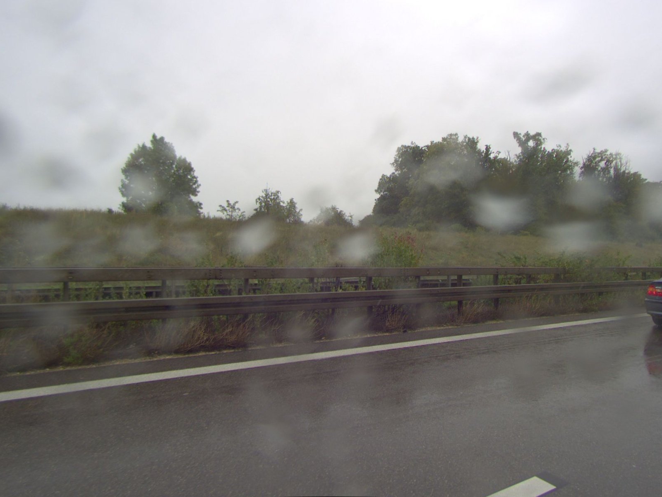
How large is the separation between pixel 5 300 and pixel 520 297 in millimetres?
10639

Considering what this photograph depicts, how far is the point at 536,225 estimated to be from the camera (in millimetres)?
78705

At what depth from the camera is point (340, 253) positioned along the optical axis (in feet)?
124

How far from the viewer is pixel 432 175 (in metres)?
74.8

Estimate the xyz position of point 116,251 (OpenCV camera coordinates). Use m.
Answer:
(-14.87, 0.17, 28.32)

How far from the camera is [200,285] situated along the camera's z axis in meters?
7.11

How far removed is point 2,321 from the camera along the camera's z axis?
514 centimetres

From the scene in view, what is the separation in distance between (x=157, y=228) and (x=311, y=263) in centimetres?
2799

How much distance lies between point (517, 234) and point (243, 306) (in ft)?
206

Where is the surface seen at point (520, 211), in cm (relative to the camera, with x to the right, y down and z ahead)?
(3482, -646, 7463)

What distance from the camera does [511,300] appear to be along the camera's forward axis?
33.9 feet

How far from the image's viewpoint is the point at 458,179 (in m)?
67.0

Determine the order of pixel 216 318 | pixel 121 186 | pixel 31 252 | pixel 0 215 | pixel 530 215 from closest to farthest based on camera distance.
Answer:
pixel 216 318, pixel 31 252, pixel 0 215, pixel 121 186, pixel 530 215

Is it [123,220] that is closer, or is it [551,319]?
[551,319]

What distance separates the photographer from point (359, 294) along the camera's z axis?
313 inches

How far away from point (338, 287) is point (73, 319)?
5014 millimetres

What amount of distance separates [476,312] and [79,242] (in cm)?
2825

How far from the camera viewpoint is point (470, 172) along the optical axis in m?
69.3

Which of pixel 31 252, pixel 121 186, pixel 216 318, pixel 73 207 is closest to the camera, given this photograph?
pixel 216 318

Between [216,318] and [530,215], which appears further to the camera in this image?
[530,215]

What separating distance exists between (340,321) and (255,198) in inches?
2607

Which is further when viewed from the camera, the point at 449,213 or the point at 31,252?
the point at 449,213

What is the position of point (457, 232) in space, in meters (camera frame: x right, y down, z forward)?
(16.82, -2.01, 54.18)
